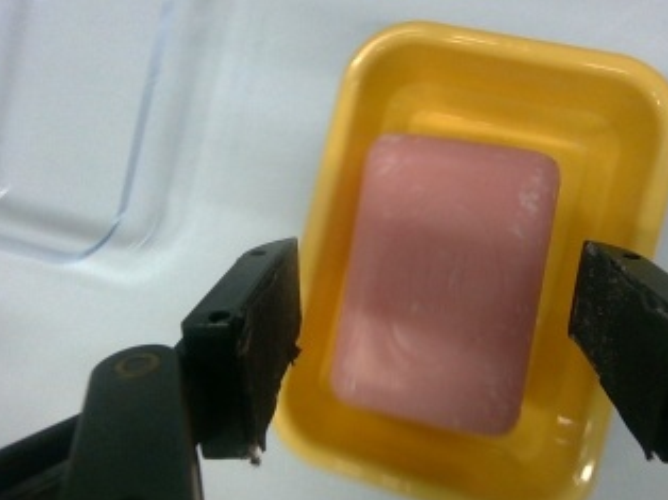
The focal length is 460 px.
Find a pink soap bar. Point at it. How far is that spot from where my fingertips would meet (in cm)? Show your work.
Where the fingertips would meet: at (427, 279), depth ≈ 11.2 cm
Pink soap bar: at (458, 196), depth ≈ 12.0 cm
Forward = object depth − fingertip depth = 12.0 − 11.2 = 0.8 cm
Right of the fingertips ≈ 0.9 cm
Down from the fingertips ≈ -2.1 cm
Straight-line distance = √(forward² + right² + down²) = √(0.8² + 0.9² + (-2.1)²) = 2.4 cm
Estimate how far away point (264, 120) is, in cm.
17.3
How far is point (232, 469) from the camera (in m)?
0.17
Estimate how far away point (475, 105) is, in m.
0.15
